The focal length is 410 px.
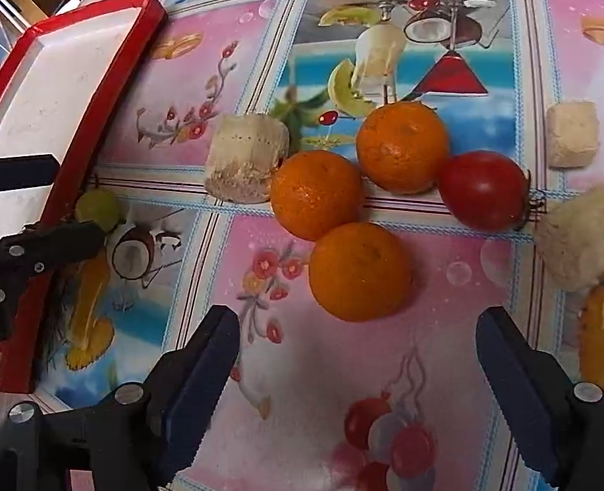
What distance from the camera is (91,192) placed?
20.7 cm

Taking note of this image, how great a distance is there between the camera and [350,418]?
0.143m

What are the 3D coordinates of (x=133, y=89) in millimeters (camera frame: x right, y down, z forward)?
(-124, -107, 257)

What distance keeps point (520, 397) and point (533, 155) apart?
0.111m

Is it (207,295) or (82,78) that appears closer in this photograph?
(207,295)

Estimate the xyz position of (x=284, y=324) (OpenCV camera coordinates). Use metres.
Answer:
(-0.008, 0.032, 0.164)

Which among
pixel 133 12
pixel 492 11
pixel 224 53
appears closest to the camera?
pixel 492 11

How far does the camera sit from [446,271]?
0.147 metres

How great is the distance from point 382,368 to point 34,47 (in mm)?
445

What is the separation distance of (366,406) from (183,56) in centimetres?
23.9

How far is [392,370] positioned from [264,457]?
64 millimetres

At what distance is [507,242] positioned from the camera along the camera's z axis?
0.141 m

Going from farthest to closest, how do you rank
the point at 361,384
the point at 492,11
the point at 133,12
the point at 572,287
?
the point at 133,12 > the point at 492,11 > the point at 361,384 > the point at 572,287

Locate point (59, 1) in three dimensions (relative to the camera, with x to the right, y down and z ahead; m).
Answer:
(-1.349, -1.220, 1.581)

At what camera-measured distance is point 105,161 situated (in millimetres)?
242

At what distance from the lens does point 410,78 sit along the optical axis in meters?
0.178

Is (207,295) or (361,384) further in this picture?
(207,295)

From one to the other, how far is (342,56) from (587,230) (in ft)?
0.492

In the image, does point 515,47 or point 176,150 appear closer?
point 515,47

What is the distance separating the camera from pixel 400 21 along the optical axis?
0.627 feet

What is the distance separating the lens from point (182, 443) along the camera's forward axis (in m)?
0.076

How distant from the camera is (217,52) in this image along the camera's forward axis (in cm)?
23.5

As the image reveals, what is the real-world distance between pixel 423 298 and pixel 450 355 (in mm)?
24
